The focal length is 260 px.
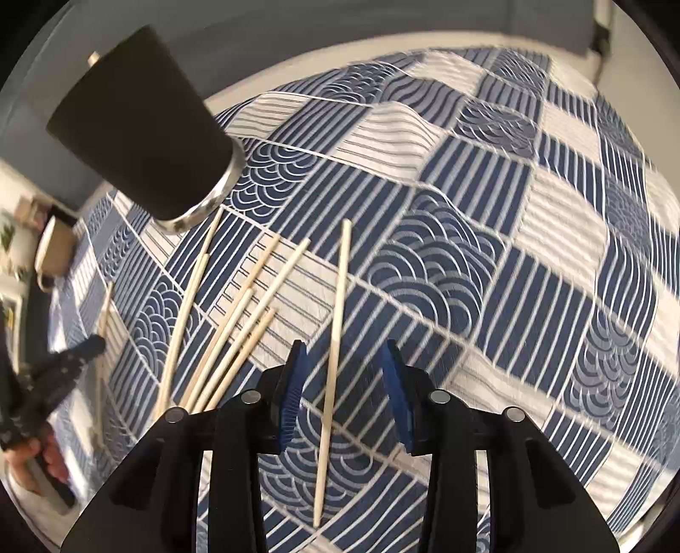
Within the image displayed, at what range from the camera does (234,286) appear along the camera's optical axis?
0.168m

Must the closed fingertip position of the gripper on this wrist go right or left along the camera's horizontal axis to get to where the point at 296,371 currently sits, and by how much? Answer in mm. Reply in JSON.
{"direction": "left", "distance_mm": 18}

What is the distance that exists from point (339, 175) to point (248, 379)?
0.493 ft

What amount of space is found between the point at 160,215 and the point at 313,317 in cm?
16.8

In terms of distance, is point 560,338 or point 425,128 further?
point 425,128

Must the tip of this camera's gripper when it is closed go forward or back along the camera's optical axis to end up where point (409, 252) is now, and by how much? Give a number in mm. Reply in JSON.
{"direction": "forward", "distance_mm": 19}

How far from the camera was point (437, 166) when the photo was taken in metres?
0.162

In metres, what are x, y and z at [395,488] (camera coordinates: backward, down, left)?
(-0.108, 0.112, -0.031)

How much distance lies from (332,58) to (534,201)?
0.299 m

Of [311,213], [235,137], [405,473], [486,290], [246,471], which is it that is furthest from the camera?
[235,137]

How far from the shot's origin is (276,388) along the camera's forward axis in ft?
0.276

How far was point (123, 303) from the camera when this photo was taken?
0.195 metres

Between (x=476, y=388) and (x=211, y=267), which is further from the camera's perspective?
(x=211, y=267)

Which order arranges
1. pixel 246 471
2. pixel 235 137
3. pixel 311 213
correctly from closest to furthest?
1. pixel 246 471
2. pixel 311 213
3. pixel 235 137

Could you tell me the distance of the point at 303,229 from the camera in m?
0.169

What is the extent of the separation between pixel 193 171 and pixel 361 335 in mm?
172

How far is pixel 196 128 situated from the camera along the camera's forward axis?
151 millimetres

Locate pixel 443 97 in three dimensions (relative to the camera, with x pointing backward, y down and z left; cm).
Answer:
(-18.1, -17.0, -9.6)

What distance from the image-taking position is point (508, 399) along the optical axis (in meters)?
0.110

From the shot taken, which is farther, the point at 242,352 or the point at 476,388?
the point at 242,352

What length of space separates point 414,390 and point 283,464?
100 mm

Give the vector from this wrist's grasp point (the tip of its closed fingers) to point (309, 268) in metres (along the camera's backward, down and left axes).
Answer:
(-0.030, -0.045, 0.019)

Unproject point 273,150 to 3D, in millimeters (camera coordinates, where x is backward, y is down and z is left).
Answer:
(-204, -116, 58)

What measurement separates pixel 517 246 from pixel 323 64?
30.7 cm

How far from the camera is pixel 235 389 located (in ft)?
0.478

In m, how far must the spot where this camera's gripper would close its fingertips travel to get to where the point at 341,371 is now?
0.013

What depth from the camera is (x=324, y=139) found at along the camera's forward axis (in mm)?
193
